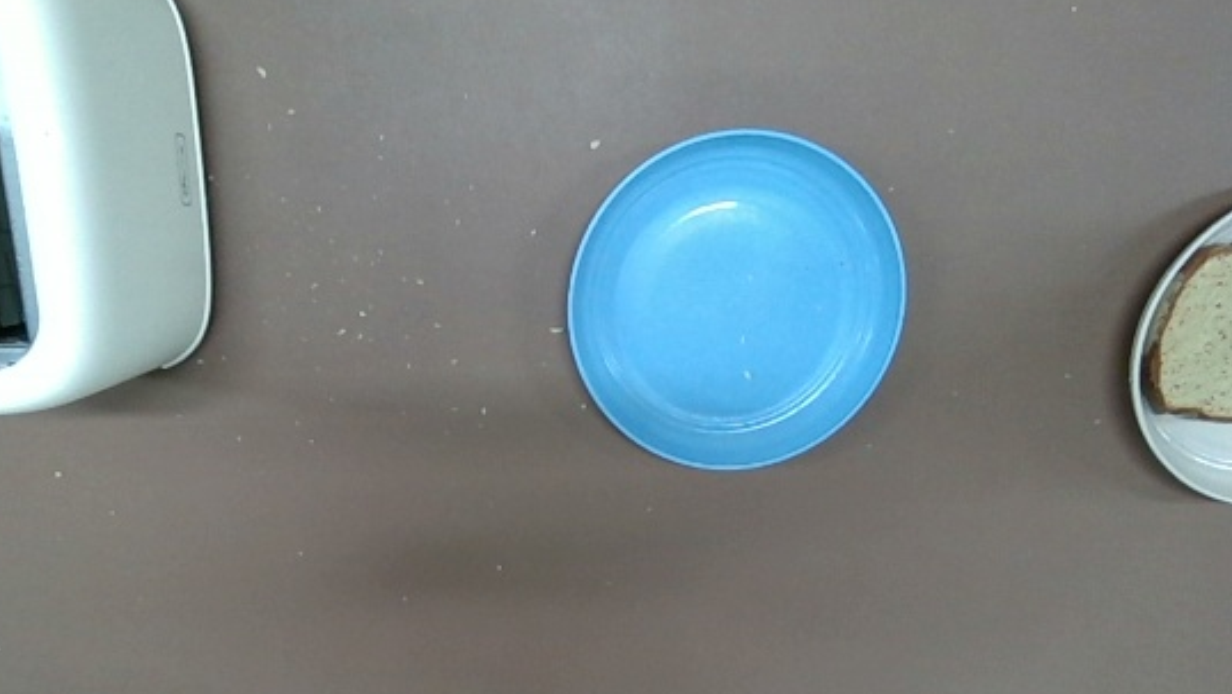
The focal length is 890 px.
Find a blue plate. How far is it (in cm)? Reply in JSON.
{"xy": [740, 275], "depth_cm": 53.3}
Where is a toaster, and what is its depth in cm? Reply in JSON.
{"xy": [28, 51], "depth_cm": 35.9}
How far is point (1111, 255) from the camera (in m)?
0.533
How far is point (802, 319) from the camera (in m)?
0.538
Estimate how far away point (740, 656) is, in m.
0.613
